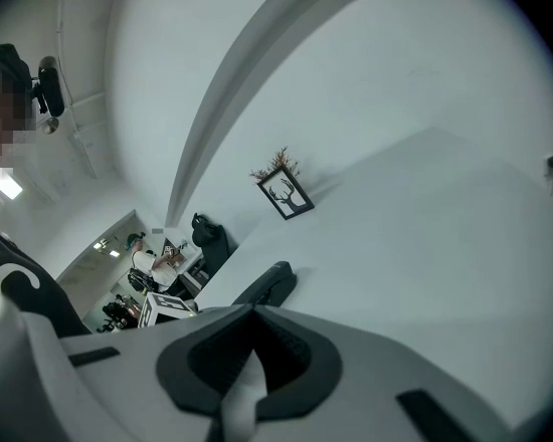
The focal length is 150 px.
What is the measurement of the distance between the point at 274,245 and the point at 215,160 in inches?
32.79

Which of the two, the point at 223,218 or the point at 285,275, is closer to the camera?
the point at 285,275

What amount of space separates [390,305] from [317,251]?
20.2cm

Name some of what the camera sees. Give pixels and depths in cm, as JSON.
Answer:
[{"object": "telephone", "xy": [266, 283], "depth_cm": 25.8}]

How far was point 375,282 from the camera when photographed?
18.6 cm

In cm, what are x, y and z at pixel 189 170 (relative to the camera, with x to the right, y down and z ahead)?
(-73.7, -44.8, 116.1)

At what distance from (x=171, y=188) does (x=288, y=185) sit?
1.24 m

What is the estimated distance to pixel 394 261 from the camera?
0.19 meters

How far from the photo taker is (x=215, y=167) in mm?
1050

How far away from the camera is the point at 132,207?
1931 millimetres

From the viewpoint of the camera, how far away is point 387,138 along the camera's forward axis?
511mm

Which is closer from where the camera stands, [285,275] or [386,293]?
[386,293]

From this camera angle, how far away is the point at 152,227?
2065 millimetres

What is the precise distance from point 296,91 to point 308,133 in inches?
7.52

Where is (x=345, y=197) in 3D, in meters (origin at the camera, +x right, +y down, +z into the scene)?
(0.215, -0.075, 0.458)

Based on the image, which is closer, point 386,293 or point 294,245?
point 386,293

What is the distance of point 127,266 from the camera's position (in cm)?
312.6

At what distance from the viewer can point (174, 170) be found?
3.433ft
